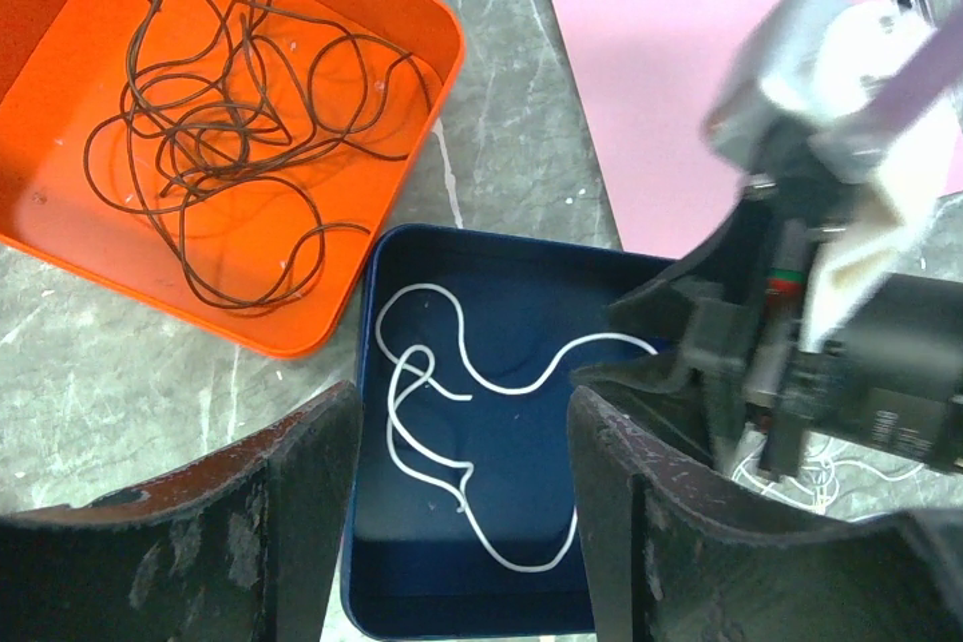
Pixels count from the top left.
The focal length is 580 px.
[request] From the wrist camera's view, toward which side should the navy tray at pixel (427, 587) be moved to get in line with the gripper?
[reply] right
[request] do the fingertips undershoot the orange tray at pixel (22, 56) when the gripper goes 0.1 m forward? (yes/no)
[reply] yes
[request] Is the orange tray at pixel (22, 56) to the left or right of the navy tray at pixel (427, 587) in the image?
[reply] left
[request] Which way in the image, up or down, should the robot move the orange tray at pixel (22, 56) to put it at the navy tray at pixel (427, 587)?
[reply] down
